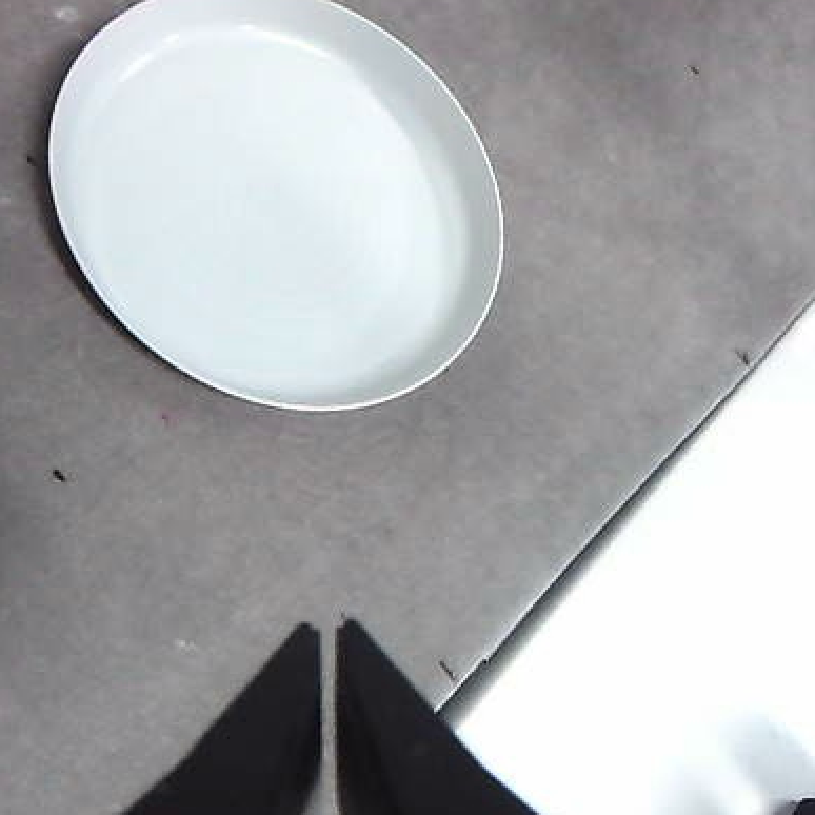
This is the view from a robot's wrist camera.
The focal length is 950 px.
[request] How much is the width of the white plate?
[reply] roughly 0.188 metres
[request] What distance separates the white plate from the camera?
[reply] roughly 0.394 metres
